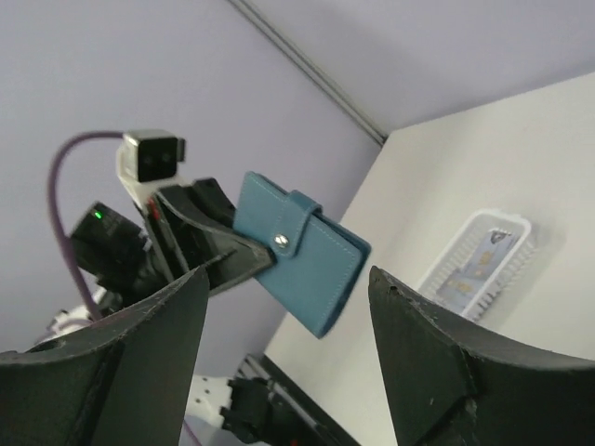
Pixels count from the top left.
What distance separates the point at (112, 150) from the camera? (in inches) 31.5 inches
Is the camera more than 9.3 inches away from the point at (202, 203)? Yes
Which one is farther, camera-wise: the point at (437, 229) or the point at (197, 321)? The point at (437, 229)
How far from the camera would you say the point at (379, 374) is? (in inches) 22.9 inches
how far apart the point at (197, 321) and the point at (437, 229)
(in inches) 24.3 inches
